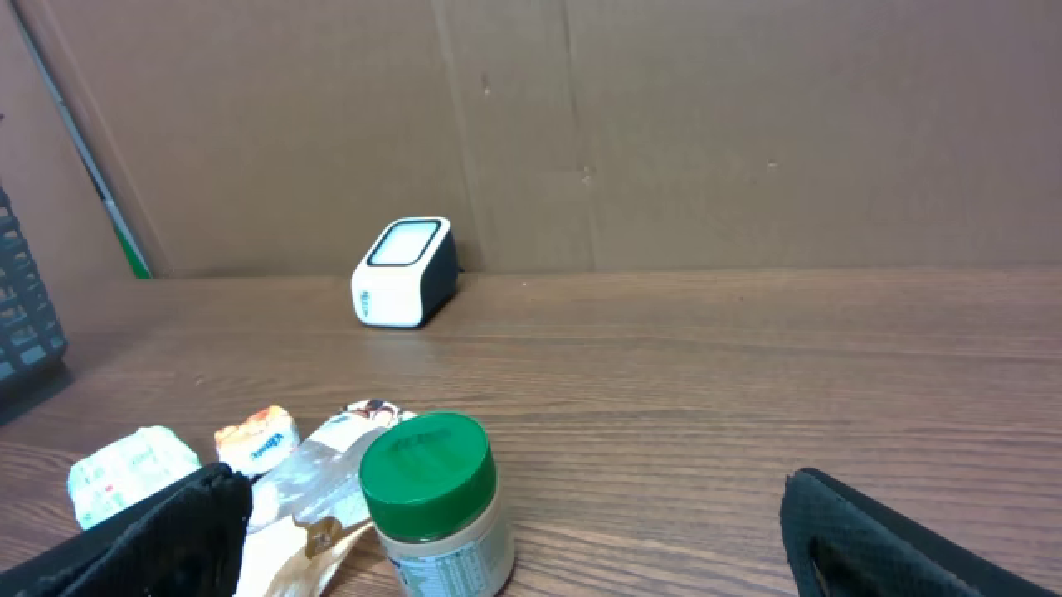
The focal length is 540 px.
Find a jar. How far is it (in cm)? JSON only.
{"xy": [428, 473], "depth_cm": 25.5}
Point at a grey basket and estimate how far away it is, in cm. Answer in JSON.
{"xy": [30, 332], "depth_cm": 54.5}
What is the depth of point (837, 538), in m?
0.081
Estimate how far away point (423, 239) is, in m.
0.608
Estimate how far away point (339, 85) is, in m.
0.661
